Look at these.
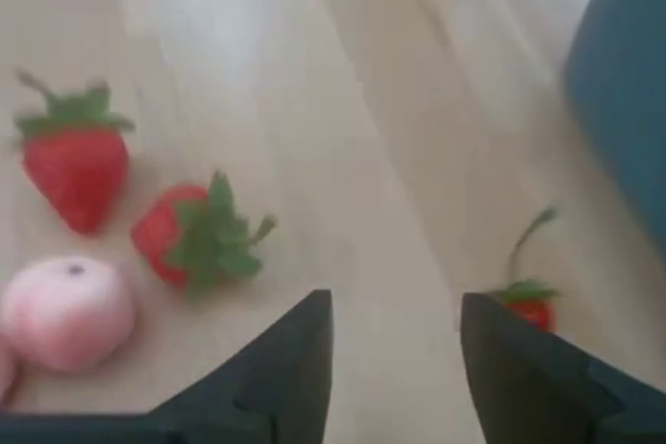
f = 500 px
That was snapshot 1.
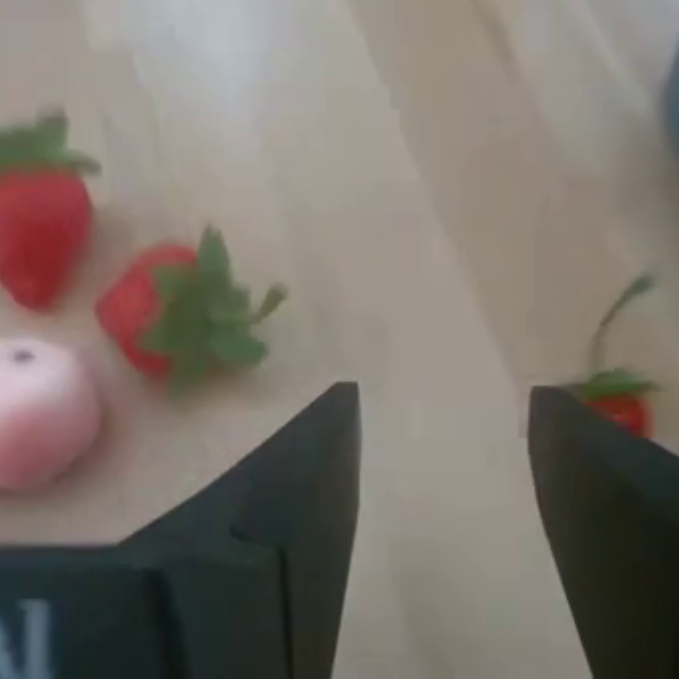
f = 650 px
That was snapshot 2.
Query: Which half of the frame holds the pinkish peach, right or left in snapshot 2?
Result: left
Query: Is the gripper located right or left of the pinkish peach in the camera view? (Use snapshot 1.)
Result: right
